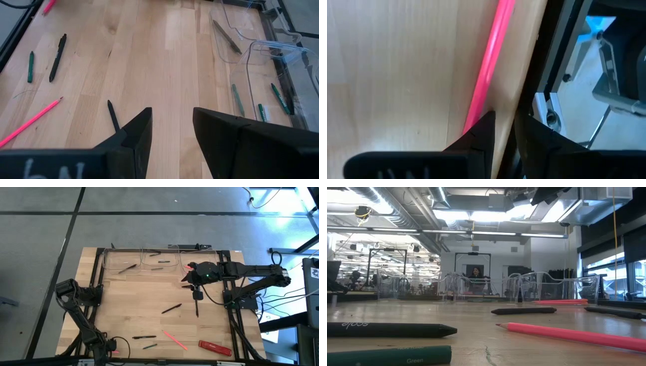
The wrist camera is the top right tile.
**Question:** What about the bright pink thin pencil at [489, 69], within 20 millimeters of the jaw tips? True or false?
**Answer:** False

